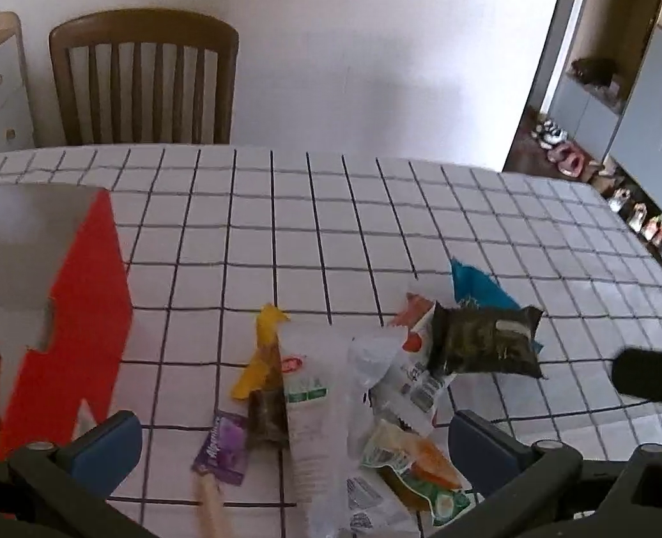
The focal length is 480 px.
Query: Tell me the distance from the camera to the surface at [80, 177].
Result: 40.9 cm
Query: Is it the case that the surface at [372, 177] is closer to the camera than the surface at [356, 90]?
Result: Yep
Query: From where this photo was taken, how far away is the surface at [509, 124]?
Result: 119.0 cm
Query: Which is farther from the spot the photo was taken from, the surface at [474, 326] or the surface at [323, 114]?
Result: The surface at [323, 114]
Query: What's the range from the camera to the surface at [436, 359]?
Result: 27.3 cm
